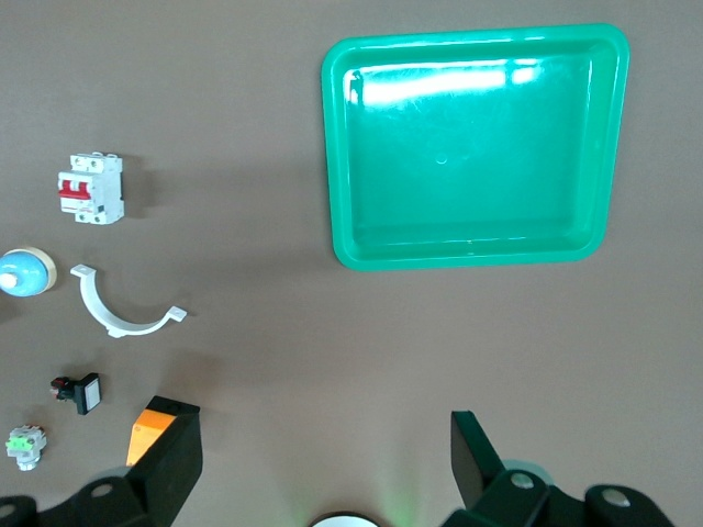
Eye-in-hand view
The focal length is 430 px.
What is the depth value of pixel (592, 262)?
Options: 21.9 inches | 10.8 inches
21.9 inches
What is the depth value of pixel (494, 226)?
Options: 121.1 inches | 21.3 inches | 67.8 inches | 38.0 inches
21.3 inches
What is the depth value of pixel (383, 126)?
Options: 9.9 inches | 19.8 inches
19.8 inches
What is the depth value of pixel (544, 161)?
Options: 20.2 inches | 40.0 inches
20.2 inches
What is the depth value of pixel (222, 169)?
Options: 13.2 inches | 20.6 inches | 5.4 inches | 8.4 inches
20.6 inches
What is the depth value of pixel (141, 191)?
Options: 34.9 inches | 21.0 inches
21.0 inches
